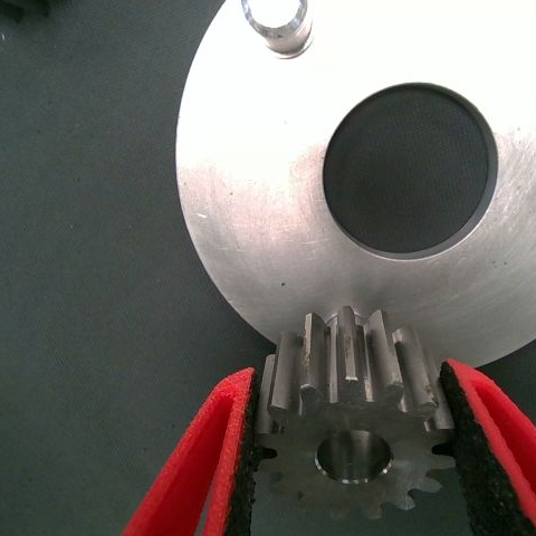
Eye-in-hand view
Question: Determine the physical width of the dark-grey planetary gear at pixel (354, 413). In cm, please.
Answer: It's about 4 cm across.

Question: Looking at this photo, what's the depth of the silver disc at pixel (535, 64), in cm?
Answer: It's roughly 11 cm from the lens.

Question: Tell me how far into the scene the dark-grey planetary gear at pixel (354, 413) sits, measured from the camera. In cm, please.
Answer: Estimated at 8 cm.

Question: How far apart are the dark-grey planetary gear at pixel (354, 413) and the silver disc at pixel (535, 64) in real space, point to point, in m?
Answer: About 0.10 m, straight-line.

